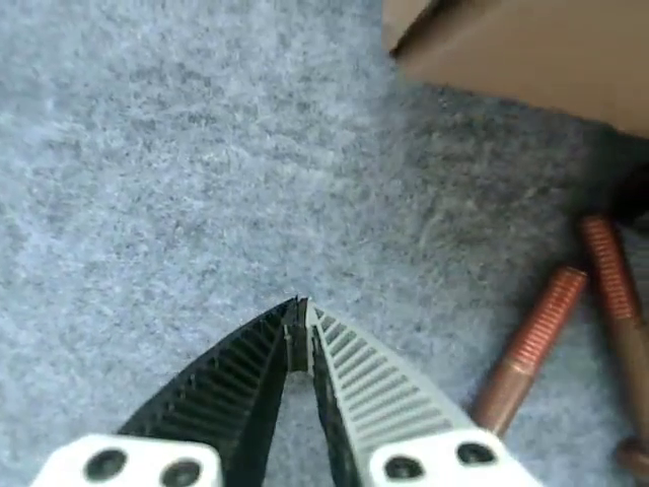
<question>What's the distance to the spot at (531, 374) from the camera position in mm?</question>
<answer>112 mm</answer>
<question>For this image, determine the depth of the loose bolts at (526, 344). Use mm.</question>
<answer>112 mm</answer>
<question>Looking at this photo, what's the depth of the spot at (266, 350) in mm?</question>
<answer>100 mm</answer>
